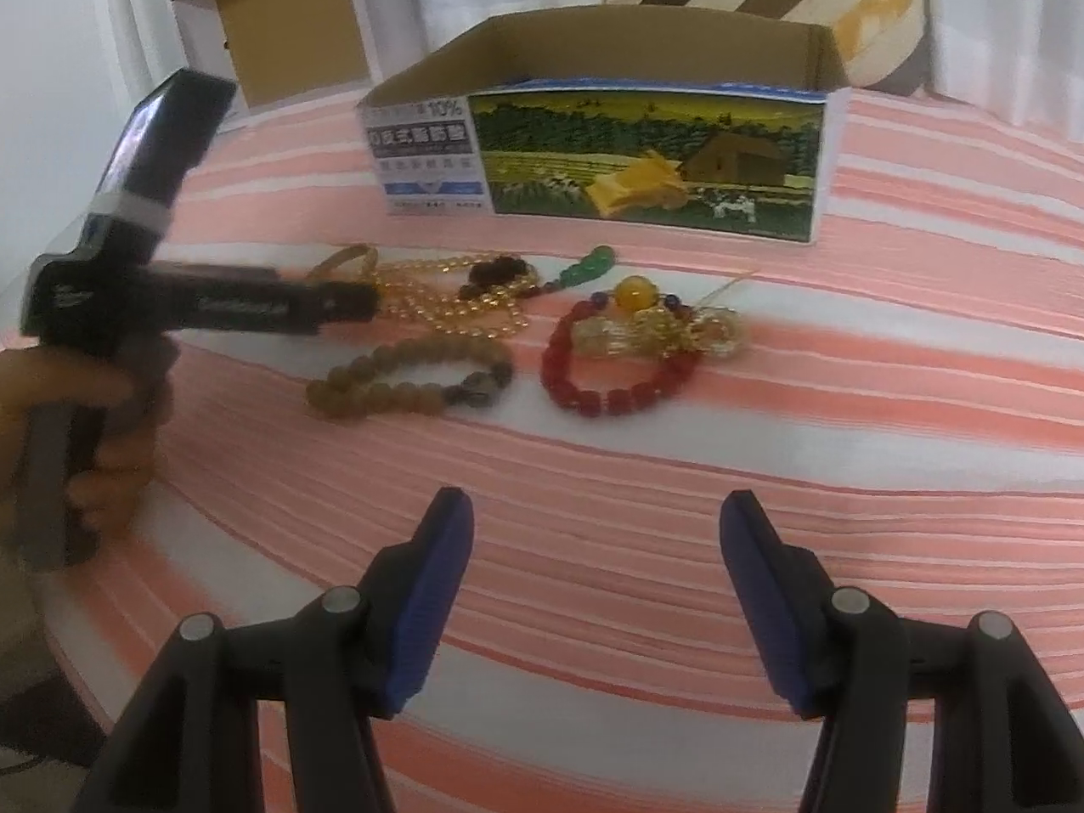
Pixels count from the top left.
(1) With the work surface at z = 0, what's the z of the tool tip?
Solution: 3.2 cm.
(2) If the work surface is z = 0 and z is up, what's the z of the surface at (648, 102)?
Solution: 7.3 cm.
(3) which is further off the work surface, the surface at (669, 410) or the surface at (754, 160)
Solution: The surface at (754, 160).
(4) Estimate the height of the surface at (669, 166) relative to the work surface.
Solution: 3.8 cm.
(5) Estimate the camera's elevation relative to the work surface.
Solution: 14.9 cm.
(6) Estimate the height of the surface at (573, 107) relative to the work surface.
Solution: 6.9 cm.
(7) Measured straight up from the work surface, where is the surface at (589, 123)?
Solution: 6.0 cm.
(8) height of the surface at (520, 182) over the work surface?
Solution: 2.4 cm.
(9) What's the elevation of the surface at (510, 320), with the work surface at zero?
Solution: 0.0 cm.
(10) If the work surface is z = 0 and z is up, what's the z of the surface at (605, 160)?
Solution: 3.9 cm.
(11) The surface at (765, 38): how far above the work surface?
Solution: 7.6 cm.
